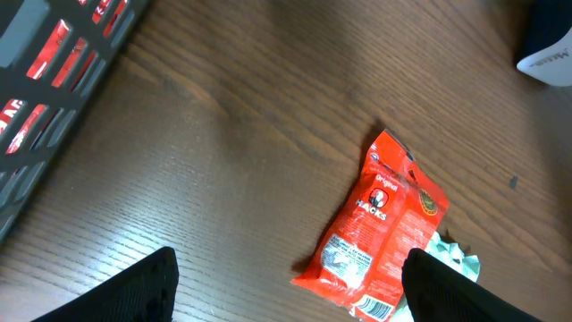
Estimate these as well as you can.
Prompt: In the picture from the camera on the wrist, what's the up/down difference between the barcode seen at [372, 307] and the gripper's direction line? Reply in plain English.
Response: Roughly 16.8 centimeters down.

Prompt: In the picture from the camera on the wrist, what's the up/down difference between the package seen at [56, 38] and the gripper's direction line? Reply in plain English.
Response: Roughly 6.6 centimeters up.

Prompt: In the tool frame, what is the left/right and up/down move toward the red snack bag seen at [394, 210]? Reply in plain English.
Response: To center the red snack bag seen at [394, 210] on the tool axis, the gripper moves 9.7 centimeters right and 8.4 centimeters down.

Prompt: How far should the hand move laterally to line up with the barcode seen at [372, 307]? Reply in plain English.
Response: Roughly 7.9 centimeters right.

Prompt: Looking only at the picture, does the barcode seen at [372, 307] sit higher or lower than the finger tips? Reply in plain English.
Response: In the picture, the barcode seen at [372, 307] appears lower than the finger tips.

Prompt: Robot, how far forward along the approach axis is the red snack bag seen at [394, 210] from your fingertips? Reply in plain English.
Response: The red snack bag seen at [394, 210] is 14.7 centimeters ahead.

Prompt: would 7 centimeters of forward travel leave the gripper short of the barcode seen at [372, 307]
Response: yep

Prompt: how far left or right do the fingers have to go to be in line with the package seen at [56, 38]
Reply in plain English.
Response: It's 9.2 centimeters left.

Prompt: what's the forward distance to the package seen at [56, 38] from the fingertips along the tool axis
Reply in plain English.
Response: 5.3 centimeters along the approach axis.

